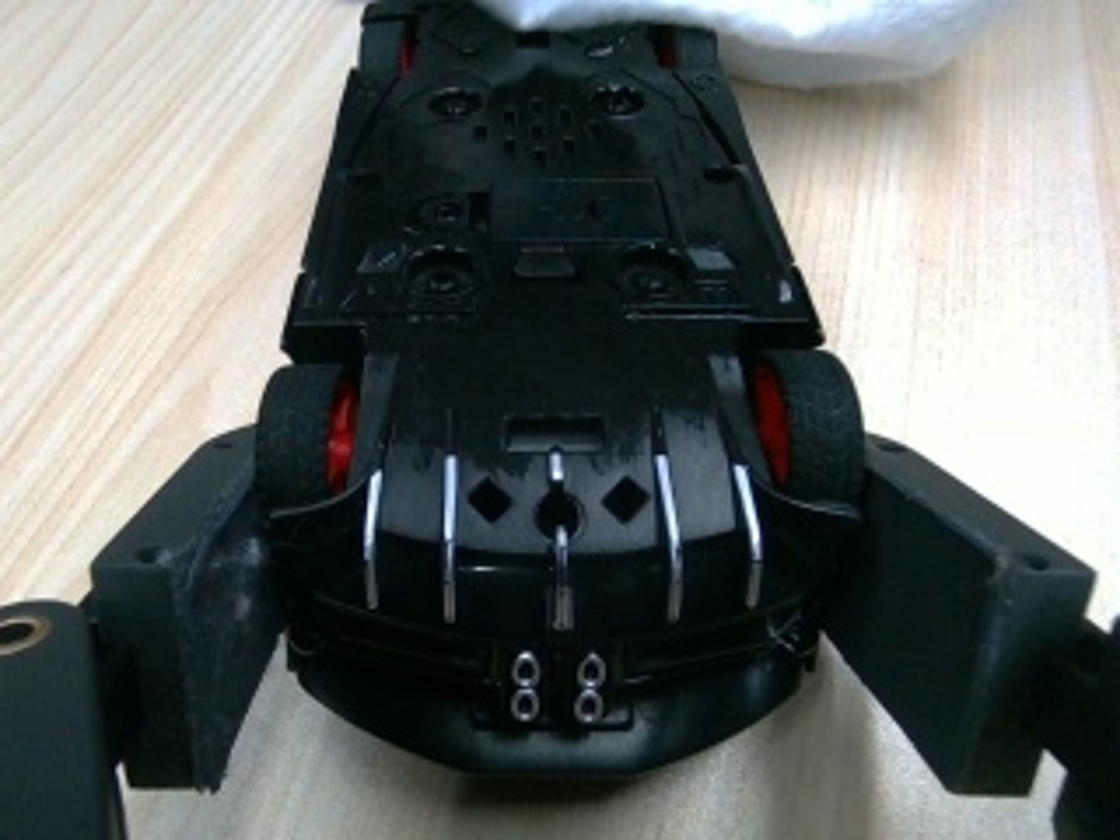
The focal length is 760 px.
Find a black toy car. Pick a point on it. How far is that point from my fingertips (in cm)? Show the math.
Where the fingertips would meet: at (544, 470), depth ≈ 11.4 cm
Black toy car: at (565, 439), depth ≈ 7.5 cm
Ahead = object depth − fingertip depth = 7.5 − 11.4 = -3.9 cm
Right of the fingertips ≈ -0.1 cm
Down from the fingertips ≈ -0.6 cm
Distance = √(ahead² + right² + down²) = √((-3.9)² + (-0.1)² + (-0.6)²) = 3.9 cm
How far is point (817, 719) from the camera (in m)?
0.100
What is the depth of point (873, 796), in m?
0.094
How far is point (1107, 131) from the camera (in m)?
0.146
